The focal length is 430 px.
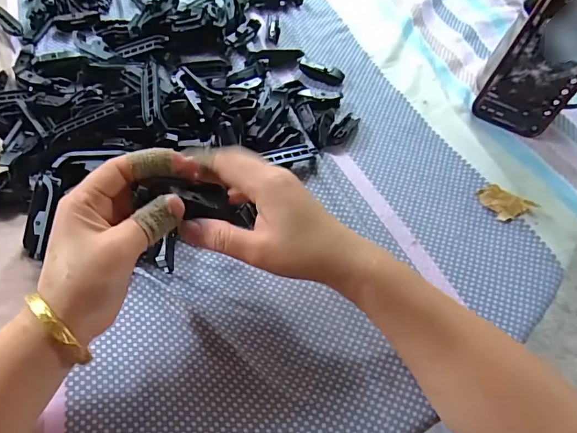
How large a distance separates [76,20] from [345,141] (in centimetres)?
35.6

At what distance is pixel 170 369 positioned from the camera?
0.972 ft

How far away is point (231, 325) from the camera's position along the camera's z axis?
32.4 cm

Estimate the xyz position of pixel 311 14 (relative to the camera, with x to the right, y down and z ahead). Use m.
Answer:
(0.025, -0.265, 0.603)

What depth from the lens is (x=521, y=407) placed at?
0.902ft

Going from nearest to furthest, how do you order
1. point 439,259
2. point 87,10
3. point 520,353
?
point 520,353 < point 439,259 < point 87,10

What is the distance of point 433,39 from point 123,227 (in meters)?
0.515

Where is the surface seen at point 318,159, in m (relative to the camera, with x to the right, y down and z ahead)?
(0.026, -0.055, 0.435)

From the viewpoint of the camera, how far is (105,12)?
53.2cm

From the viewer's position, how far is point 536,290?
1.296 ft

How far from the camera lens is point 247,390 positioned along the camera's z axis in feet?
0.973

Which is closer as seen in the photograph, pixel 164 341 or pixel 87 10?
pixel 164 341

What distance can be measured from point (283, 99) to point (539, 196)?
0.867 ft

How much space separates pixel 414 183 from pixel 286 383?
0.791 feet

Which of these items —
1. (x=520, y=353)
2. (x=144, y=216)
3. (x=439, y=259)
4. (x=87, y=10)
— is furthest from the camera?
(x=87, y=10)

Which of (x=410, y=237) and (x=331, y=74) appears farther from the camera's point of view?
(x=331, y=74)

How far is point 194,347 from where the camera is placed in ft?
1.011

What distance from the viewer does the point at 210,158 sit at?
0.955ft

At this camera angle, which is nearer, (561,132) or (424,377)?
(424,377)

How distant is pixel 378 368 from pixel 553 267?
0.193 metres

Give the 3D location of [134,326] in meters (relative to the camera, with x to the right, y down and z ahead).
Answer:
(-0.119, 0.085, 0.311)

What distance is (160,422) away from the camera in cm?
27.4
